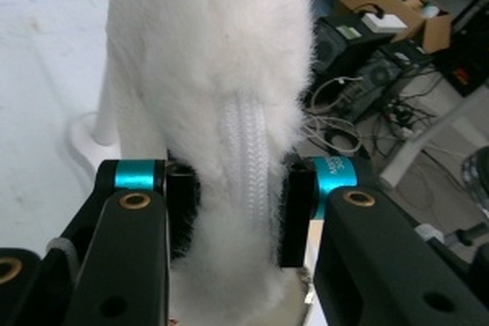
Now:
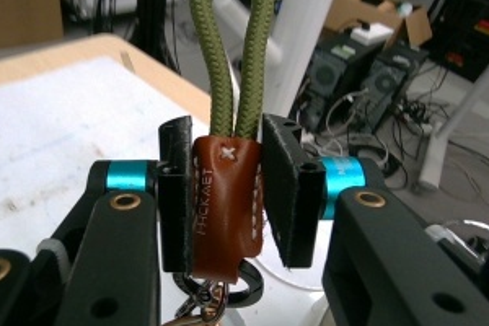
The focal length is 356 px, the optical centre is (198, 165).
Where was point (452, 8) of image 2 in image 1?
[476, 23]
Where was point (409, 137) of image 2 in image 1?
[388, 136]
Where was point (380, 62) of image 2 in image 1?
[382, 53]
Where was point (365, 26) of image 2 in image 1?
[380, 14]
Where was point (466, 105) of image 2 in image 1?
[449, 118]
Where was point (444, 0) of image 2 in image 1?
[473, 14]
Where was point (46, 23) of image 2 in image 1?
out of view
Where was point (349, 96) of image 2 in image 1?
[341, 79]
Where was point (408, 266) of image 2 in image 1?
on the gripper
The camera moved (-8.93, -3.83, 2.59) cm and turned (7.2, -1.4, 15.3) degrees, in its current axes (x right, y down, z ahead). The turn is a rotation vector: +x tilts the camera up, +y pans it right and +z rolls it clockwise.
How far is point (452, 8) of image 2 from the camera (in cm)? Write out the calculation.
Match in image 1: (476, 23)
Lens distortion: small
Without the rotation = (476, 23) rotated by (-7.2, 1.4, -15.3) degrees = (435, 4)
Parallax in x = 435 - 452 = -17 px
Pixels from centre = 435 - 198 = 237 px
Depth = (focal length · move right - pixels from centre · move ahead) / parallax = (356 · (-8.93) - 237 · 2.59) / (-17) = (-3179.08 - 613.83) / (-17) = -3792.91 / (-17) = 223.1 cm
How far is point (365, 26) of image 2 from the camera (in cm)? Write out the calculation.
Match in image 1: (380, 14)
Lens distortion: small
Without the rotation = (380, 14) rotated by (-7.2, 1.4, -15.3) degrees = (342, 21)
Parallax in x = 342 - 365 = -23 px
Pixels from centre = 342 - 198 = 144 px
Depth = (focal length · move right - pixels from centre · move ahead) / parallax = (356 · (-8.93) - 144 · 2.59) / (-23) = (-3179.08 - 372.96) / (-23) = -3552.04 / (-23) = 154.4 cm
